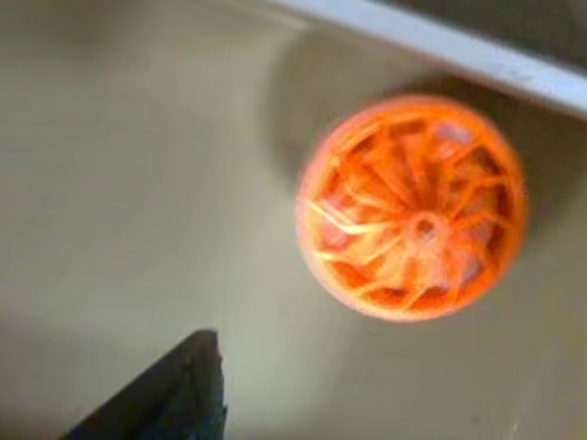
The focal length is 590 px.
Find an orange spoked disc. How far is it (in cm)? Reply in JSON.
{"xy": [412, 181], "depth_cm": 13.6}
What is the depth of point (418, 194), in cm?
13.7
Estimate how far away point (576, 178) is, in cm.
16.2
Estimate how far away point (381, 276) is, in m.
0.14
